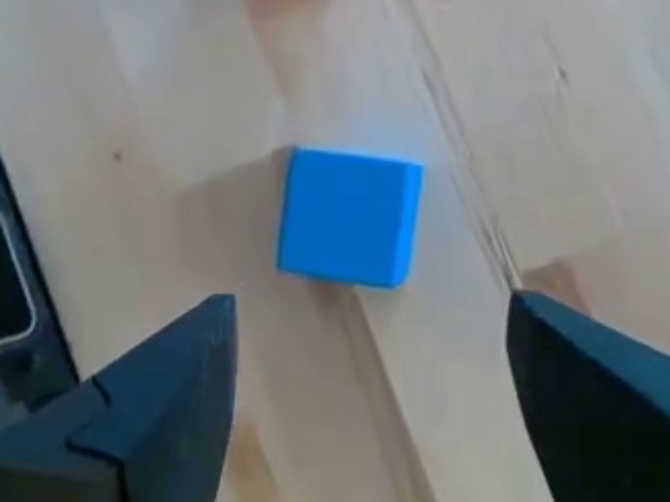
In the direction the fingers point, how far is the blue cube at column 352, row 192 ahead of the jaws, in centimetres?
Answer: 5.3cm from the fingertips.
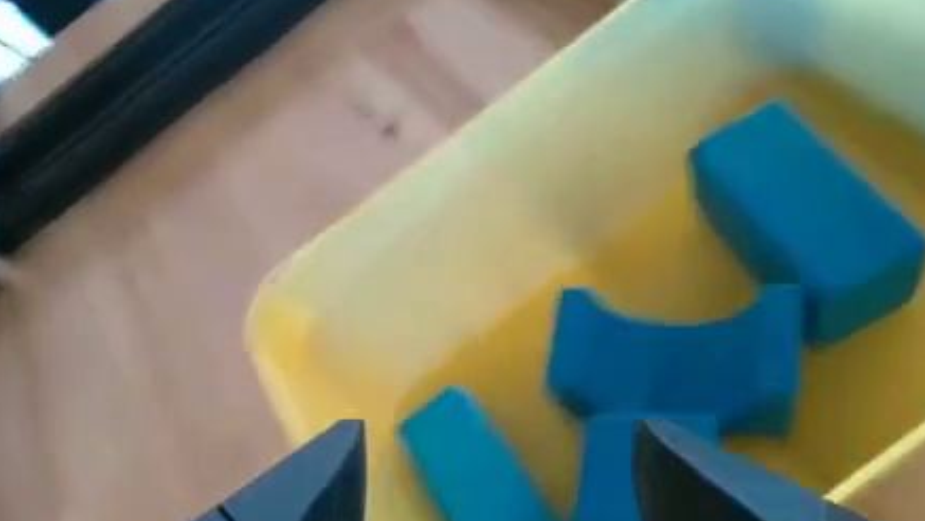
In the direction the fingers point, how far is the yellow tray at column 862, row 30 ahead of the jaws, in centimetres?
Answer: 10.8cm from the fingertips.
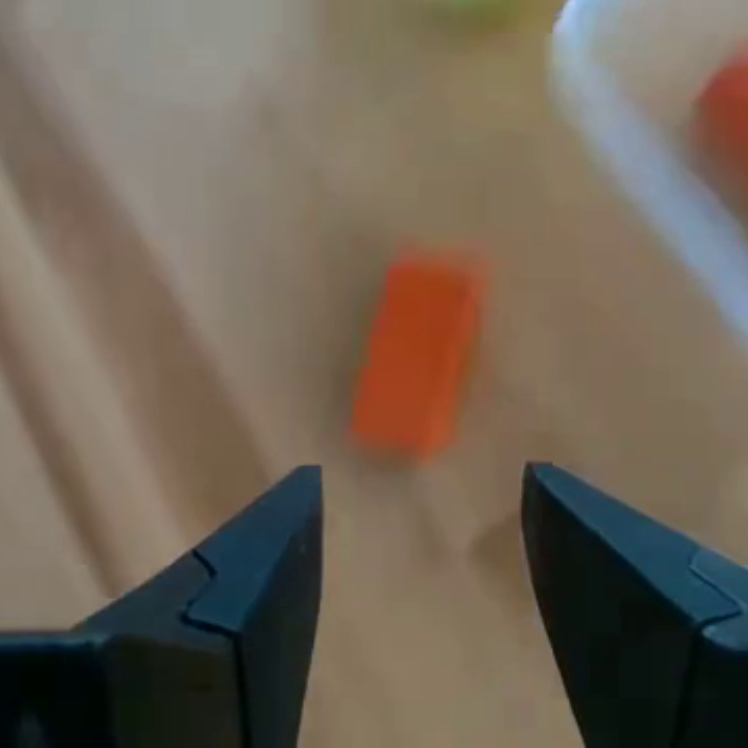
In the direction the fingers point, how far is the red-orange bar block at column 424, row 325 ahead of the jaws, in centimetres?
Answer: 10.7cm from the fingertips.
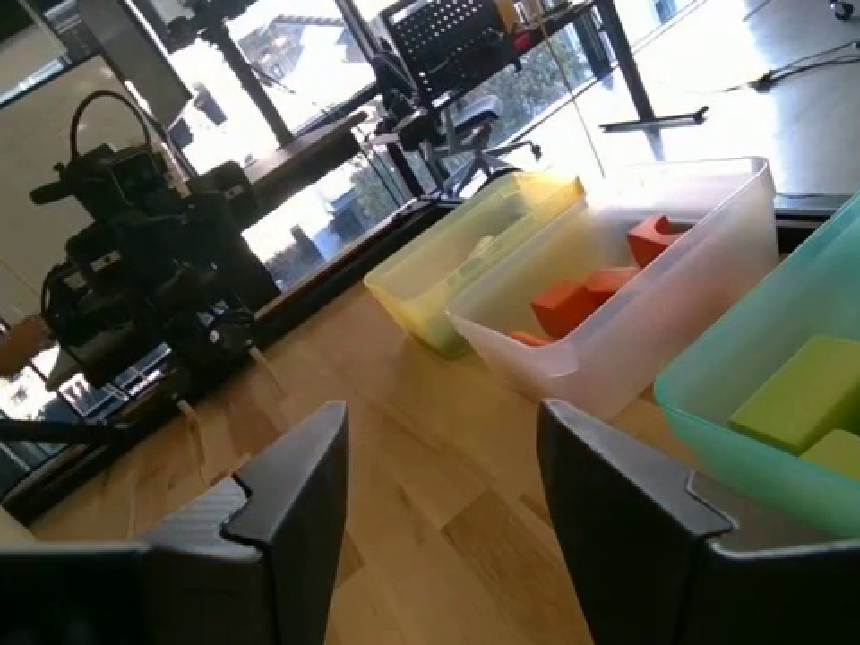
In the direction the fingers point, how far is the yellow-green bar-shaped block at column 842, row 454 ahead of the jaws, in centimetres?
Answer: 8.4cm from the fingertips.
